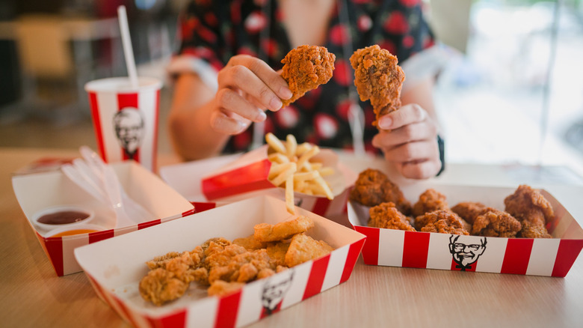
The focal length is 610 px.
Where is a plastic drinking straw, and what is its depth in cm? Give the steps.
Location: (127, 46)
Edge pixels: (120, 6), (134, 87)
Span in the image = sqrt((134 - 120)^2 + (87 - 6)^2) = 82 px
Real span ≈ 9.2 cm
Depth = focal length * real span / span in the image = 610 * 9.2 / 82 = 68.4 cm
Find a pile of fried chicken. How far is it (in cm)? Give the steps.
Location: (454, 218)
Edge pixels: (350, 198), (550, 221)
Span in the image = sqrt((550 - 350)^2 + (221 - 198)^2) = 201 px
Real span ≈ 18.3 cm
Depth = focal length * real span / span in the image = 610 * 18.3 / 201 = 55.5 cm
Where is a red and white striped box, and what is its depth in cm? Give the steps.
Location: (472, 246)
Edge pixels: (353, 226), (581, 244)
Span in the image = sqrt((581 - 353)^2 + (244 - 226)^2) = 229 px
Real span ≈ 19.4 cm
Depth = focal length * real span / span in the image = 610 * 19.4 / 229 = 51.7 cm
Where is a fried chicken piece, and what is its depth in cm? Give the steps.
Location: (377, 79)
Edge pixels: (367, 46), (389, 112)
Span in the image = sqrt((389 - 367)^2 + (112 - 46)^2) = 70 px
Real span ≈ 6.1 cm
Depth = focal length * real span / span in the image = 610 * 6.1 / 70 = 53.2 cm
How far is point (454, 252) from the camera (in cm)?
51.1
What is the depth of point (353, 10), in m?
0.92
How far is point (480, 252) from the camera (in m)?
0.51
